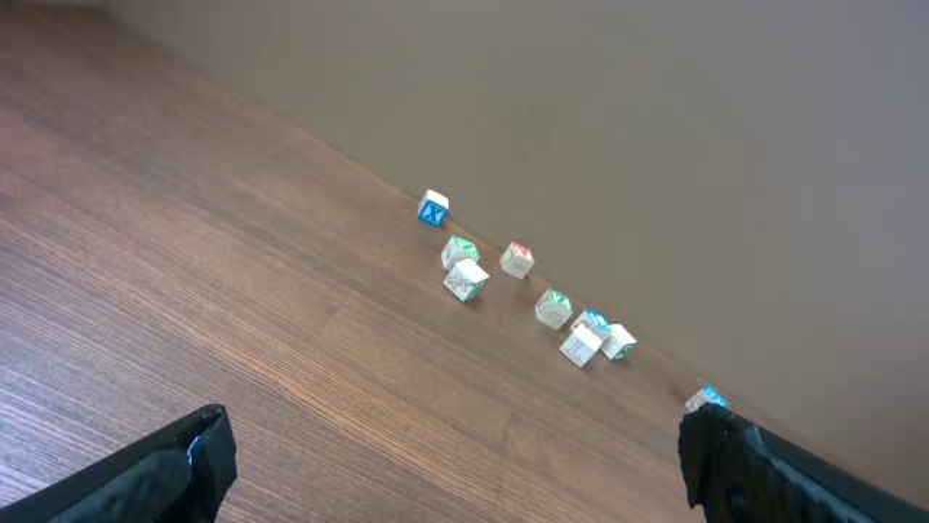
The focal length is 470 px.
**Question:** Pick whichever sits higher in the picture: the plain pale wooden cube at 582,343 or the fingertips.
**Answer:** the plain pale wooden cube at 582,343

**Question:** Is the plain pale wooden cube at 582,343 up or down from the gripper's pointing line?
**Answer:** down

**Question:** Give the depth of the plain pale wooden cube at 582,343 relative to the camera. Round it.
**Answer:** 50cm

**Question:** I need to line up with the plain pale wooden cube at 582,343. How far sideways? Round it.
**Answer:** 12cm right

